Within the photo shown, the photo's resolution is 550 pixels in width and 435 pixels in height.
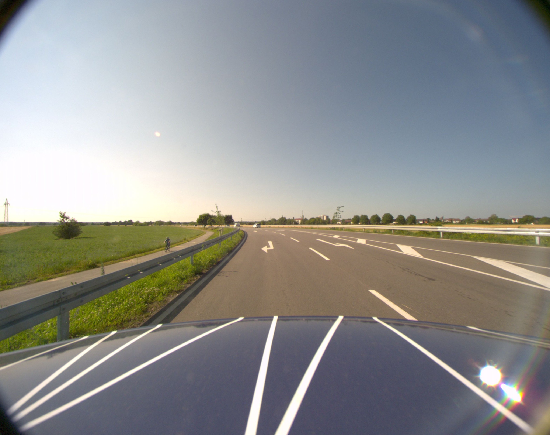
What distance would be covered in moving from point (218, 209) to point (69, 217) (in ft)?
140

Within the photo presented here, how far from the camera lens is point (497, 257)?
7.28 m

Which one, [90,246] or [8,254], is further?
[90,246]

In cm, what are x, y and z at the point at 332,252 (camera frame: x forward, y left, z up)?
(906, -263, -155)

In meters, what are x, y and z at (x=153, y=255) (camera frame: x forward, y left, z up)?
(19.88, 12.58, -3.70)

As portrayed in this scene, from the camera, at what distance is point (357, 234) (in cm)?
1845

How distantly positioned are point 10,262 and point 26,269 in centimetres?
520

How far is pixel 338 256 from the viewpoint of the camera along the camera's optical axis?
8.18 m

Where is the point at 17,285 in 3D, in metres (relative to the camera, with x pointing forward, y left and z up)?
(9.69, 12.95, -3.30)

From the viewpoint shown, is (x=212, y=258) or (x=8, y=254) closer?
(x=212, y=258)

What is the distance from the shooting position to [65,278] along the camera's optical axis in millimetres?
11071

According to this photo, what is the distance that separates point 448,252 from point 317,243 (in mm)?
6314

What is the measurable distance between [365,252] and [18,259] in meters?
26.4

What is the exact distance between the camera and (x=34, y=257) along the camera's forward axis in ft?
54.8

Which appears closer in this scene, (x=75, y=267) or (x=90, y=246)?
(x=75, y=267)

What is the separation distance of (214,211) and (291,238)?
2035 centimetres

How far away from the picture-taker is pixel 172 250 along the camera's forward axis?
24462mm

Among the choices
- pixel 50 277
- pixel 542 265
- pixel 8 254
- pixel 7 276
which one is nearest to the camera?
pixel 542 265

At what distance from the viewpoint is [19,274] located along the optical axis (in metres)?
10.5

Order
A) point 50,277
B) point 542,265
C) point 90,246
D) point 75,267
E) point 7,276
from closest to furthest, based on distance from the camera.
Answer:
point 542,265 → point 7,276 → point 50,277 → point 75,267 → point 90,246

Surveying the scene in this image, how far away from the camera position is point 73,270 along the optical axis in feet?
42.0

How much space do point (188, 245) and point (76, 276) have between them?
19531mm

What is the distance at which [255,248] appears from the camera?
11.4m
